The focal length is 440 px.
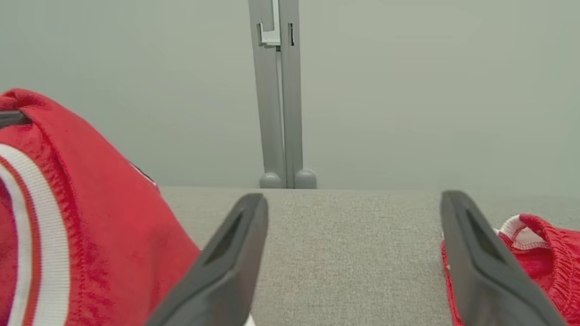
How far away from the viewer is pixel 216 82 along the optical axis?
69.4 cm

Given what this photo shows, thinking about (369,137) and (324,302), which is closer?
(324,302)

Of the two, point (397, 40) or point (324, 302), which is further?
point (397, 40)

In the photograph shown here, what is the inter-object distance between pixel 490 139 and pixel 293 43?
352 mm

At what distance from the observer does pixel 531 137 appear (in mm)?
679

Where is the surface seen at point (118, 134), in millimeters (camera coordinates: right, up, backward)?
(-274, 45, -744)

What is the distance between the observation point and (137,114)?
72.5 cm

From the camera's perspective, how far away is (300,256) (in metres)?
0.350

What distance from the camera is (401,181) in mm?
737

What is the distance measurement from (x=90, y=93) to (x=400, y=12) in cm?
48.8

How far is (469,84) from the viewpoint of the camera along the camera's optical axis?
2.144ft

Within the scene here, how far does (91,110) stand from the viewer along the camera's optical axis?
0.727m

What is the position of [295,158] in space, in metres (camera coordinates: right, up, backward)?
(0.011, 0.006, -0.742)

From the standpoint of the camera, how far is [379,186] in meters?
0.742

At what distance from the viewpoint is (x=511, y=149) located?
692 millimetres

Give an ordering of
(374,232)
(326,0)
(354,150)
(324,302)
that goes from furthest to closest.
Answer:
(354,150) > (326,0) > (374,232) > (324,302)

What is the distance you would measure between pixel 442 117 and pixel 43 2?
0.615 meters

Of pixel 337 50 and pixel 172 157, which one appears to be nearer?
pixel 337 50

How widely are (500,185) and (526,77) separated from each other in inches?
7.49

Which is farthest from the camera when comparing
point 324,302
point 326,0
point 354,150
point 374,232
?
point 354,150

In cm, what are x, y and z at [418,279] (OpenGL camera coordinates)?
(9.7, -8.8, -32.2)

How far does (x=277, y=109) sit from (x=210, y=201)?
0.295m

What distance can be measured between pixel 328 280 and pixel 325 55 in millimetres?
421
